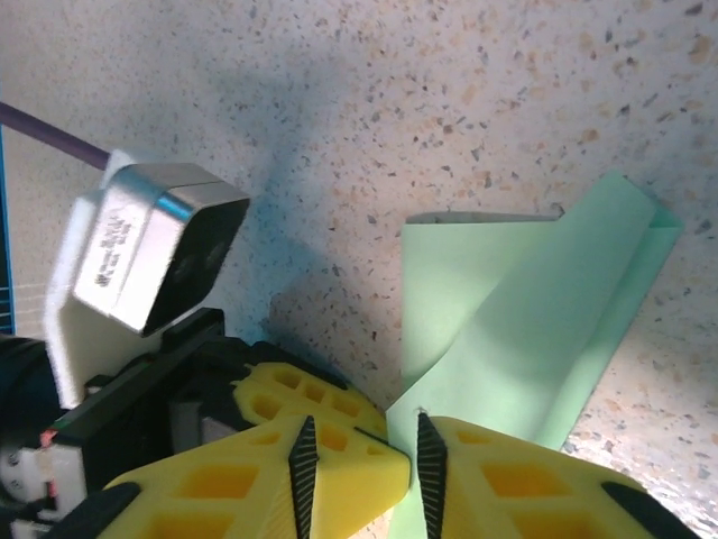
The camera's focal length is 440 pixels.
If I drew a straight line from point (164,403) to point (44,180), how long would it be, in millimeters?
Roughly 379 millimeters.
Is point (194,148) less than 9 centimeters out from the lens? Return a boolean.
false
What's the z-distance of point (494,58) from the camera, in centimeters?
Somewhere near 12.3 centimeters.
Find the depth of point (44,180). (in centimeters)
Depth: 40.4 centimeters.
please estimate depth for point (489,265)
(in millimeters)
Approximately 130 millimeters.
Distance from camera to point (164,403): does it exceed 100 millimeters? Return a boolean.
true
